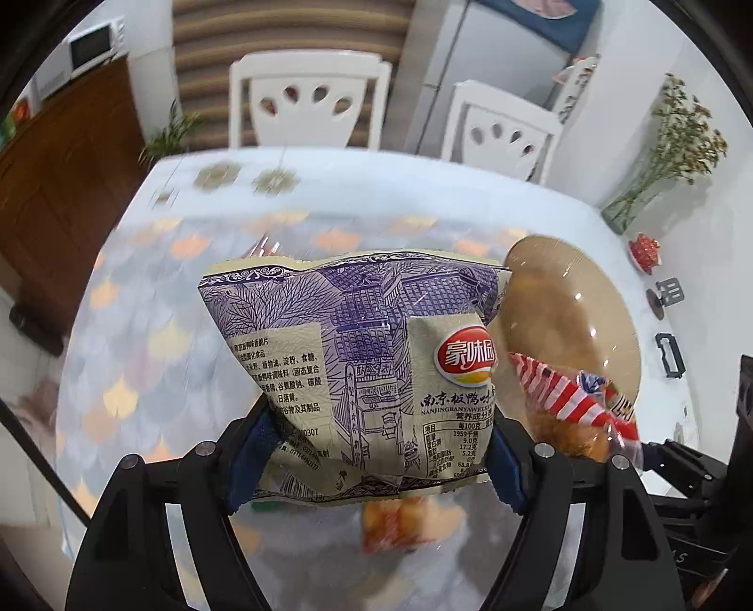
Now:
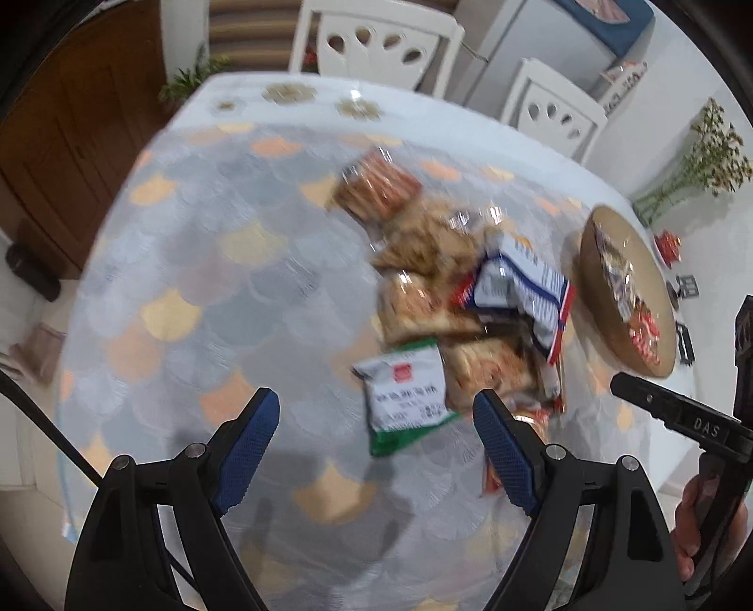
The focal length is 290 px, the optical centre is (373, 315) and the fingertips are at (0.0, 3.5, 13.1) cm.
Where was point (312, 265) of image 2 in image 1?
[208, 356]
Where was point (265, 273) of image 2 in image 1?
[176, 365]
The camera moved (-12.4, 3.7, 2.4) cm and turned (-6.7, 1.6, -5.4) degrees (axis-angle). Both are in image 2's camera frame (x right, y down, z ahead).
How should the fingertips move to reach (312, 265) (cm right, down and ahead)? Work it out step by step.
In image 1: (208, 356)
Lens distortion: too large to triangulate
Depth by eye ≈ 22.9 cm
Right of the camera ≈ -4.9 cm
Down from the camera ≈ -4.1 cm
From the fingertips = (right, down, depth) − fingertips = (-4.9, -4.1, 22.9) − (0.0, 3.5, 13.1) = (-4.9, -7.6, 9.8) cm
If I closed now, would that point be between the fingertips? no
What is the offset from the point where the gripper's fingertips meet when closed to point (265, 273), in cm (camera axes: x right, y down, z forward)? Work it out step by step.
In image 1: (176, 365)
Lens distortion: too large to triangulate
Depth by eye ≈ 21.6 cm
Right of the camera ≈ -8.5 cm
Down from the camera ≈ -3.3 cm
From the fingertips = (right, down, depth) − fingertips = (-8.5, -3.3, 21.6) − (0.0, 3.5, 13.1) = (-8.5, -6.8, 8.5) cm
If I closed now, would that point be between the fingertips? no
